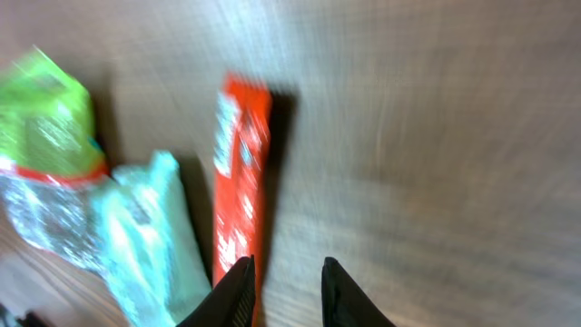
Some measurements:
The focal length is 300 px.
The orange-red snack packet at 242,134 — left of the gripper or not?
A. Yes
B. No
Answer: A
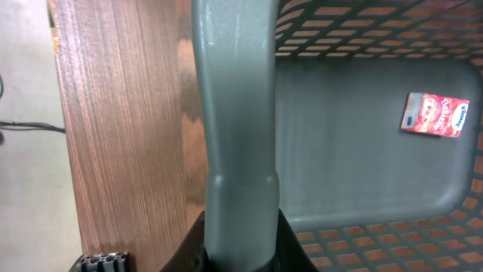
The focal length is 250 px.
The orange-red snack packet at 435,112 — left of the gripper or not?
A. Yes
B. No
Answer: B
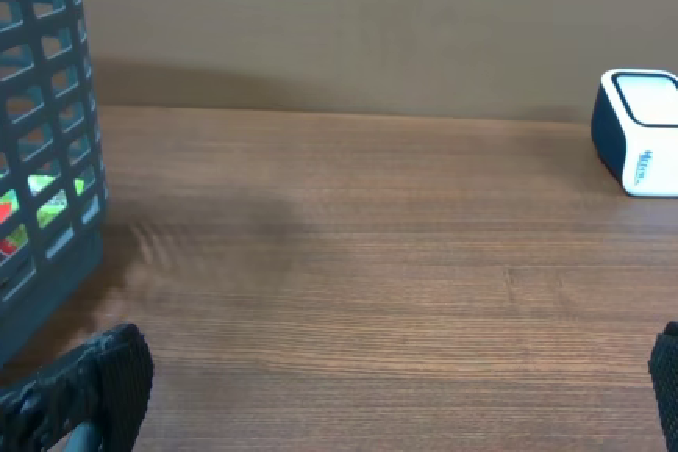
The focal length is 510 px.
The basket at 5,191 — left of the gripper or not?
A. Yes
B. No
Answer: A
